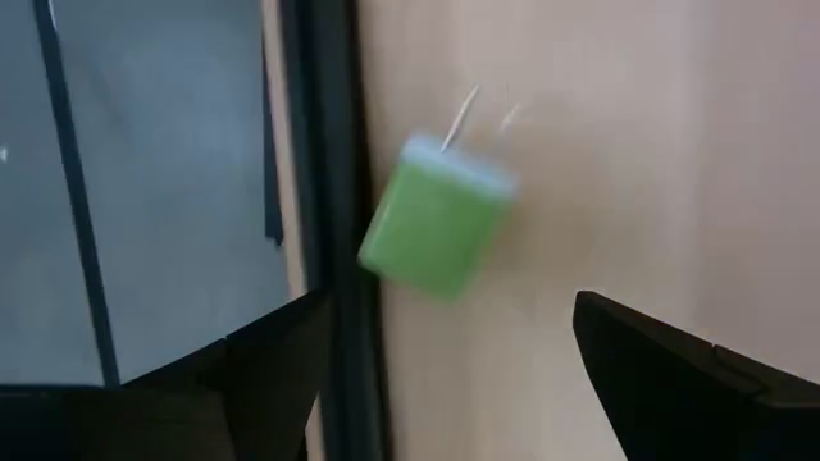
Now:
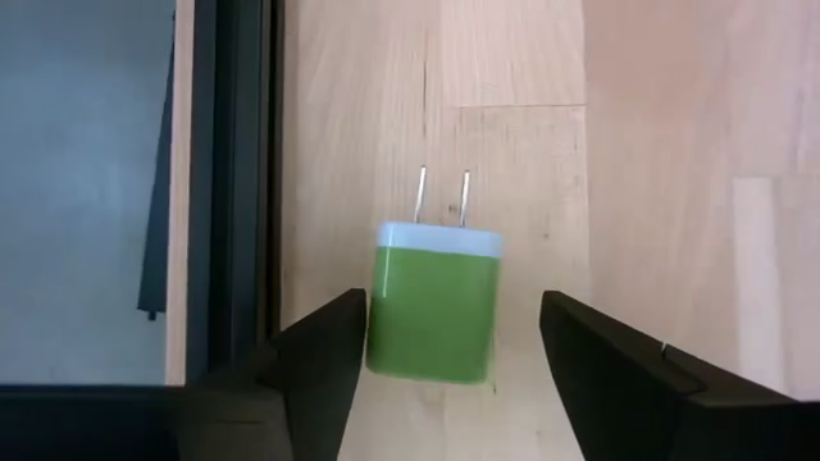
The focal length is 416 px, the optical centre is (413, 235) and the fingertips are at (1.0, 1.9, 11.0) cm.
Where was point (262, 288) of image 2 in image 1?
[357, 201]
